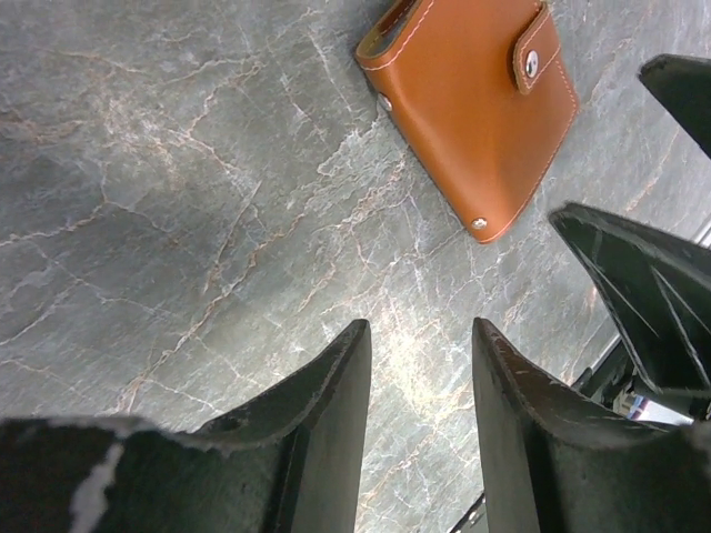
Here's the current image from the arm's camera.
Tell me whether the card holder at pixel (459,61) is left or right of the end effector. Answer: right
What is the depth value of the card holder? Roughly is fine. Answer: 16cm
